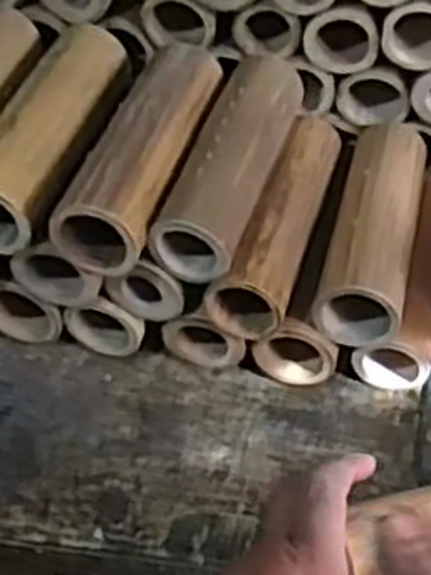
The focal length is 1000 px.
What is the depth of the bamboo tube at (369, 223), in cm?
69.2
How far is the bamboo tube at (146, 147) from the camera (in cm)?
65.1
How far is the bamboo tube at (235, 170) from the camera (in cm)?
66.2
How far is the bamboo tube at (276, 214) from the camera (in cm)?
68.9
